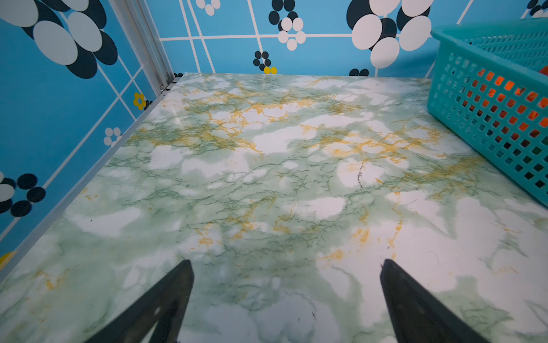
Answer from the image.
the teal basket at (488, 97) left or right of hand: right
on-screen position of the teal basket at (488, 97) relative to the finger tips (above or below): above
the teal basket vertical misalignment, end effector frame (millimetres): up by 49
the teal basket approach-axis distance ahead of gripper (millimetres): 168
